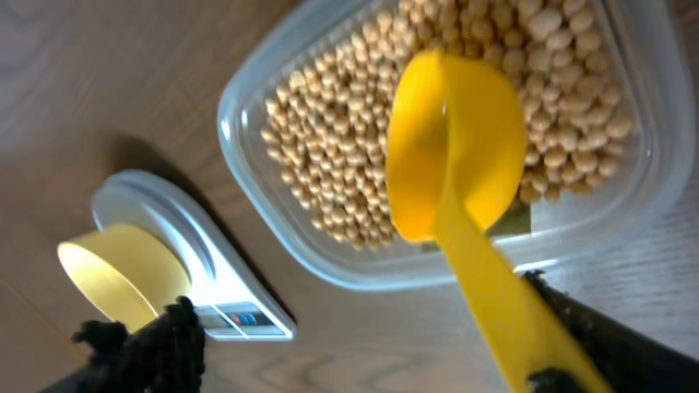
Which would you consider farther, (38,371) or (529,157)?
(38,371)

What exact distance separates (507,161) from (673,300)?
0.158 metres

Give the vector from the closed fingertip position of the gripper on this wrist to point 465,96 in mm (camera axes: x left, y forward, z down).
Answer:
(-36, 12, -65)

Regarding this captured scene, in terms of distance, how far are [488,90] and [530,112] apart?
0.95 inches

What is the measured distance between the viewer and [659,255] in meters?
0.178

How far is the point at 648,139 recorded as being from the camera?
102 millimetres

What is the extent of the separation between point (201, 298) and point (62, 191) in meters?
0.239

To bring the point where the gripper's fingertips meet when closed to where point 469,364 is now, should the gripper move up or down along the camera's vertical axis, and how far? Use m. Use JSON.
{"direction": "down", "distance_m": 0.102}

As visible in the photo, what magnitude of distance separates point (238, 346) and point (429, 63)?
450 millimetres

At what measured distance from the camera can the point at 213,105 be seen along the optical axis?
254 millimetres

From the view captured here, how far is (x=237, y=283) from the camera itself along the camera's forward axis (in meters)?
0.325

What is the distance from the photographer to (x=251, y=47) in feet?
0.706

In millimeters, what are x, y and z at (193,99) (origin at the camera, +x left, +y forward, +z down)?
(112, 259, -69)

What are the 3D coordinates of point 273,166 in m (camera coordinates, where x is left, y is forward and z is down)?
(0.036, 0.177, -0.014)

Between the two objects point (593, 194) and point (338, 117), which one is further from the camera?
point (338, 117)

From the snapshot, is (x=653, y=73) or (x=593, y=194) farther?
(x=593, y=194)

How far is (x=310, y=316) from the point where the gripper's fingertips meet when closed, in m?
0.265

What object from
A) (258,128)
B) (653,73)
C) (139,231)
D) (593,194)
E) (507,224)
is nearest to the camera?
(653,73)

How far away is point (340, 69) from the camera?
150 millimetres

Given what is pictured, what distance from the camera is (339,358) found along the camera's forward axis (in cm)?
36.4

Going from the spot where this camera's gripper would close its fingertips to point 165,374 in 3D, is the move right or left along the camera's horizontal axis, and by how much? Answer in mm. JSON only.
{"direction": "left", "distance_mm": 42}

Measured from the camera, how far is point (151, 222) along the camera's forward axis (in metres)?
0.301

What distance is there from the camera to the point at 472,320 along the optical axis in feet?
0.841

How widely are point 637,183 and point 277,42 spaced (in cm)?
13.0

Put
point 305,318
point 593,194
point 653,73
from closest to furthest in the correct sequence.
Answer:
1. point 653,73
2. point 593,194
3. point 305,318

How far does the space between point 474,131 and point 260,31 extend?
0.154 metres

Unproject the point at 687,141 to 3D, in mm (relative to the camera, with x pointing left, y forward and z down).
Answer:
(-92, 94, -14)
